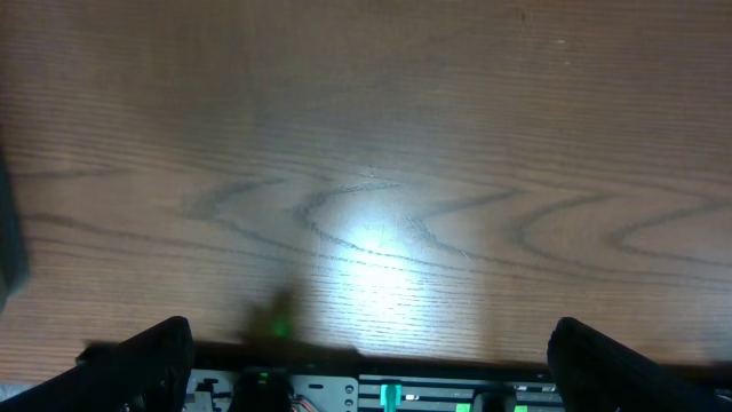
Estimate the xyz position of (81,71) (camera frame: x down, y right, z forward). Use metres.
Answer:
(-0.113, -0.239, 0.306)

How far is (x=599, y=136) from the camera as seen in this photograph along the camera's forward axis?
0.329 m

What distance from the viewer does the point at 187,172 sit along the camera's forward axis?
0.336 m

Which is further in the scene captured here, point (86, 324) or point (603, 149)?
point (86, 324)

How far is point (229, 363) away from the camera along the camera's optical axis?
1.295 feet

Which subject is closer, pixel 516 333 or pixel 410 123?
pixel 410 123

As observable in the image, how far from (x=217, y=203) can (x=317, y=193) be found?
0.094 meters

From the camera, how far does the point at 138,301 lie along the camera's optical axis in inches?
15.04

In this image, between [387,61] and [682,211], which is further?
[682,211]

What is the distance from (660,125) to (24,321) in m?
0.654

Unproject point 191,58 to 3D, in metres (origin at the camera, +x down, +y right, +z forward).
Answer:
(-0.122, -0.146, 0.304)

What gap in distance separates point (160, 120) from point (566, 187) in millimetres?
370

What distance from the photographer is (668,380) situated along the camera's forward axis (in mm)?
62

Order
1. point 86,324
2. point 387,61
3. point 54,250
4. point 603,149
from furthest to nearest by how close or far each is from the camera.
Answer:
point 86,324
point 54,250
point 603,149
point 387,61

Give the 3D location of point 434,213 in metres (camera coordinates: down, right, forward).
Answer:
(0.006, 0.062, 0.352)

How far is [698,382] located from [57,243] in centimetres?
70.6

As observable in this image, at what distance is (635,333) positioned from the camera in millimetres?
402

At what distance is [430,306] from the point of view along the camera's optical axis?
38.7cm

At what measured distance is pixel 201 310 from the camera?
38.7cm

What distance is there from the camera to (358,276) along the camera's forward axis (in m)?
0.375

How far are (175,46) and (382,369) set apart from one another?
1.213 feet

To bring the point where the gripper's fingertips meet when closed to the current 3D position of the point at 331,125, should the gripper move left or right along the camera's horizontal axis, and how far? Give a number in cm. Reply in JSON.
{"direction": "left", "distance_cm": 3.1}

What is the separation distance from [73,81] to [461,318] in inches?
16.57

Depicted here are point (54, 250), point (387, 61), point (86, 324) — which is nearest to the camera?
point (387, 61)

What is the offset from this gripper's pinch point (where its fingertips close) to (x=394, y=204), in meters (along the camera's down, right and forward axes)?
(-0.036, 0.025, 0.253)

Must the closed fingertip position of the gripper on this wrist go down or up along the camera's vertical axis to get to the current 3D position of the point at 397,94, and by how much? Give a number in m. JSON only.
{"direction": "up", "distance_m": 0.129}

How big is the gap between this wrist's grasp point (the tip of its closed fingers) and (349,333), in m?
0.320
